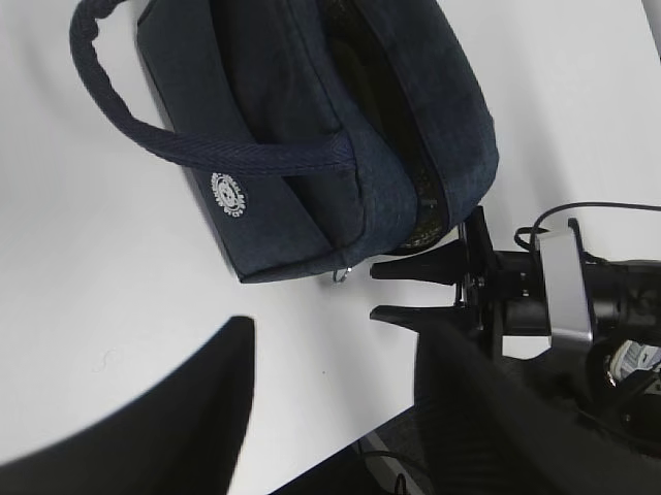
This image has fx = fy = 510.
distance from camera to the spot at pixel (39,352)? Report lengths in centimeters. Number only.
37.4
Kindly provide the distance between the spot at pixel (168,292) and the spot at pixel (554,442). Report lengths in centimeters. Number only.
37.8
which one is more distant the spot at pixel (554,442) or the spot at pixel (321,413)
spot at pixel (321,413)
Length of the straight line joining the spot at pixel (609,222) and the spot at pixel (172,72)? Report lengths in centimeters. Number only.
50.2
